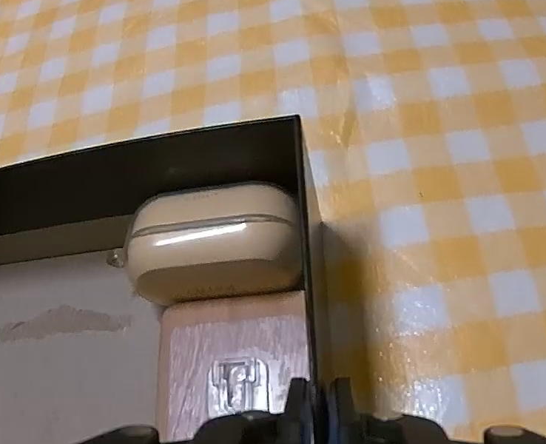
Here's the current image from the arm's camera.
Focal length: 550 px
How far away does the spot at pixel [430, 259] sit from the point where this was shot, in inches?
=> I'd estimate 8.7 inches.
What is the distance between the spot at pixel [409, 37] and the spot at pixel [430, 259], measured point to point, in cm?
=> Close to 13.4 centimetres.
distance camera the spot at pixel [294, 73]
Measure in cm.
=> Roughly 28.6 centimetres from the viewpoint.
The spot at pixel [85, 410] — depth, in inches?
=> Looks like 8.5 inches.
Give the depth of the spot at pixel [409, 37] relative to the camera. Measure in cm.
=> 28.5 centimetres, roughly.
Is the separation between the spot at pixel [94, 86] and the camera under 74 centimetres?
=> yes
